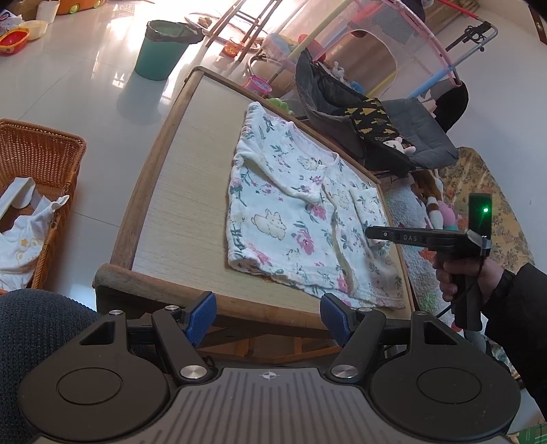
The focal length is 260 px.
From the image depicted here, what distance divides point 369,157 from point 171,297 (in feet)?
2.853

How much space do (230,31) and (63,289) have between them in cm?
237.8

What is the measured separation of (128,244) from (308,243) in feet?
0.656

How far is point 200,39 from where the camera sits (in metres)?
0.878

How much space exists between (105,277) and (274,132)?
31.1 cm

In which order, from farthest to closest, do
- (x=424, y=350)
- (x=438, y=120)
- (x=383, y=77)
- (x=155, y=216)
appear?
1. (x=383, y=77)
2. (x=438, y=120)
3. (x=155, y=216)
4. (x=424, y=350)

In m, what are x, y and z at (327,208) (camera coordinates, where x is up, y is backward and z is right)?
(0.041, -0.360, 0.082)

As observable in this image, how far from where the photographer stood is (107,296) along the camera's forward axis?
15.8 cm

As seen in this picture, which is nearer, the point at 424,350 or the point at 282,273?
the point at 424,350

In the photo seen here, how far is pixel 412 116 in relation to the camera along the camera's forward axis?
1.117 metres

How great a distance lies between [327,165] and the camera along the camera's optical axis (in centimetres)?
44.4

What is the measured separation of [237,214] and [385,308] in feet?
0.875

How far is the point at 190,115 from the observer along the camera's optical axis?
11.38 inches

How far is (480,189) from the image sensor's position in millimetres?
1211

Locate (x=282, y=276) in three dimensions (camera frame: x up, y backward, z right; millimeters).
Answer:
(-39, -249, 11)

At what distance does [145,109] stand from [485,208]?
1094 millimetres

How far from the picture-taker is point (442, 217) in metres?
1.121

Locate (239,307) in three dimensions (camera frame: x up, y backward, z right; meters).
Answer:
(-0.058, -0.203, -0.026)

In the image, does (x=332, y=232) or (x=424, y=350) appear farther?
(x=332, y=232)

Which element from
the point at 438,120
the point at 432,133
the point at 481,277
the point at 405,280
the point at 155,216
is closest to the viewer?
the point at 155,216

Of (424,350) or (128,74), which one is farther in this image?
(128,74)

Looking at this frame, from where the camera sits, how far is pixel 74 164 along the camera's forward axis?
41.9 cm

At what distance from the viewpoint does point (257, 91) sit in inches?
53.72
